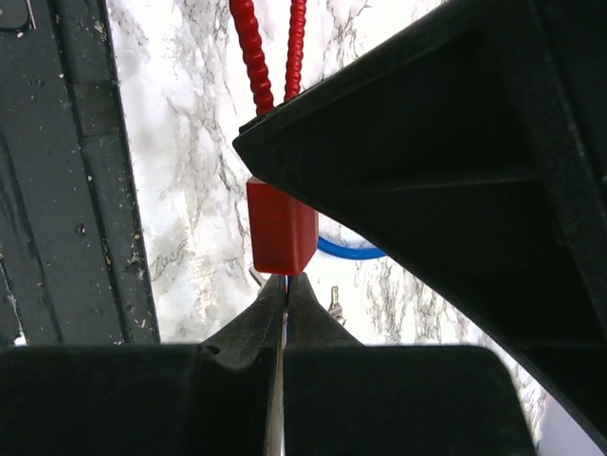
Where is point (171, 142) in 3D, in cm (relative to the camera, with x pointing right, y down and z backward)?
(-10.1, -6.5, -27.7)

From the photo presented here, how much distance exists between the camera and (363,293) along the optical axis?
16.47 inches

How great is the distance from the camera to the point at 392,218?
0.283ft

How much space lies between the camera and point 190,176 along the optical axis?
29.0cm

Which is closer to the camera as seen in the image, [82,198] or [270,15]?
[82,198]

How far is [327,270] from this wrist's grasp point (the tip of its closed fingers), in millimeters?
237

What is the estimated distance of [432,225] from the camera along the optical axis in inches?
3.17

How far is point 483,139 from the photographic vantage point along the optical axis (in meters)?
0.061

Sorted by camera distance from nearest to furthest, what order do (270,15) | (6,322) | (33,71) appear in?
1. (33,71)
2. (6,322)
3. (270,15)

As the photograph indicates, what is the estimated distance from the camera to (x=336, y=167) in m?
0.087

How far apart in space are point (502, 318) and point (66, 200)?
0.274m

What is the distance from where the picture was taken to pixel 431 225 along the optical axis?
0.081 meters

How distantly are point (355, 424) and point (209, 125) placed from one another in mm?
286

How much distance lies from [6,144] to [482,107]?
10.85 inches

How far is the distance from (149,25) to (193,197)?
0.402 ft

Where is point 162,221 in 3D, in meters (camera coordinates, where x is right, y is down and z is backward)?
(-0.111, -0.006, -0.288)

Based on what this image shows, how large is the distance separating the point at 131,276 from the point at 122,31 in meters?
0.175

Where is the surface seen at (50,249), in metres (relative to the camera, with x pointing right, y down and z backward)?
(-0.177, 0.013, -0.256)

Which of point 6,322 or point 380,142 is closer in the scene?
point 380,142

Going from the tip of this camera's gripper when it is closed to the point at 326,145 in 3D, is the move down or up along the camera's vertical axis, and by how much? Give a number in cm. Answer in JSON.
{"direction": "up", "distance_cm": 3.9}

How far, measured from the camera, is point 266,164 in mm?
101

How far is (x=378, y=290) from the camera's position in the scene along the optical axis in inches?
16.90

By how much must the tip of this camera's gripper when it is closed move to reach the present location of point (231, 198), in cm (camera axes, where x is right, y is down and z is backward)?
(-5.6, -4.6, -16.3)

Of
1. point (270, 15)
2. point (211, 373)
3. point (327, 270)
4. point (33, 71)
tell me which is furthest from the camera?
point (327, 270)

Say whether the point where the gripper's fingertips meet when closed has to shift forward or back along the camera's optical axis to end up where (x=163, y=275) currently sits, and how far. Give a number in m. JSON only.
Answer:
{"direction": "forward", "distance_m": 0.150}

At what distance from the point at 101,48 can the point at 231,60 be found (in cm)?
8.9

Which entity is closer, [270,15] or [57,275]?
[57,275]
